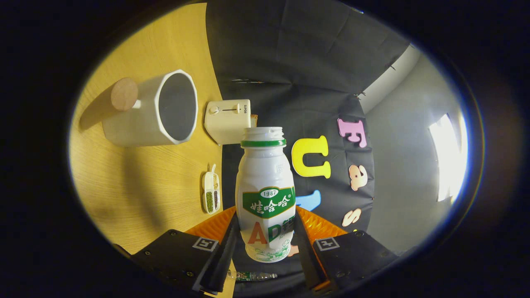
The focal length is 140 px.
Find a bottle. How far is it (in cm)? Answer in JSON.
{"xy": [266, 198], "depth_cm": 10.0}
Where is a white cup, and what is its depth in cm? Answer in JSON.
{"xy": [159, 122], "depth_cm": 9.4}
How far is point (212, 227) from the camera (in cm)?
9.3
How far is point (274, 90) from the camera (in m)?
1.110
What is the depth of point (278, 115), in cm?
104.1
